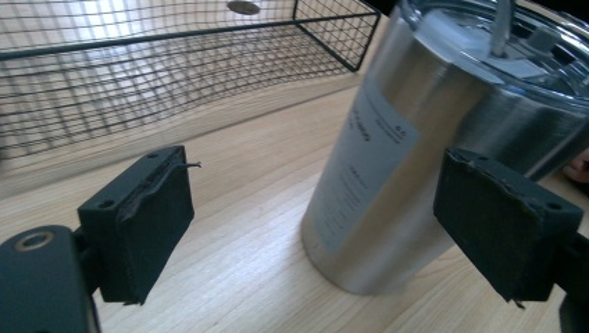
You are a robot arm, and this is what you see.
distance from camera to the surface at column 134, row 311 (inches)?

The surface at column 134, row 311 sits about 6.7 in away.

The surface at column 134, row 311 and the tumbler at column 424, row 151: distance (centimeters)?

Roughly 17.6 cm.

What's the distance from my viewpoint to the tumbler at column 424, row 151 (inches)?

Depth: 4.5 in.

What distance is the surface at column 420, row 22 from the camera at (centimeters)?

I'd estimate 9.7 cm.

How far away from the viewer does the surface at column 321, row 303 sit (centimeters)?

Looks like 19.4 cm.

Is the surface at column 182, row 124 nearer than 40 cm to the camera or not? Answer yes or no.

Yes.

